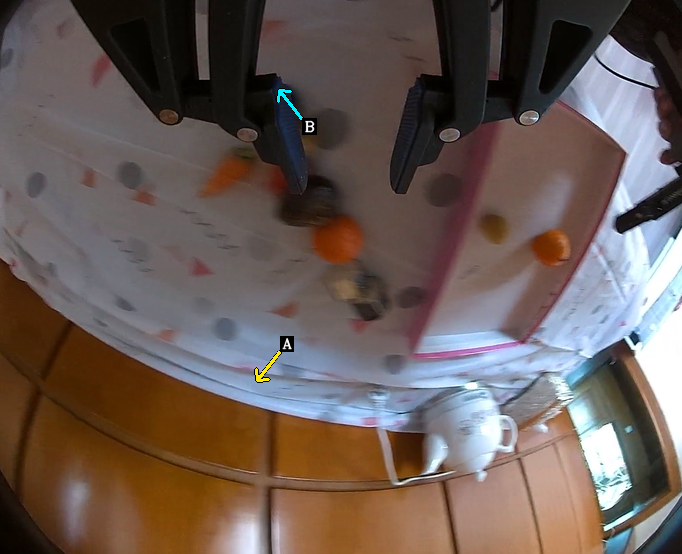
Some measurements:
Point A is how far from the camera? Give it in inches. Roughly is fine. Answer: 15
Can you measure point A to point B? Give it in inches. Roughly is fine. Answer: 15
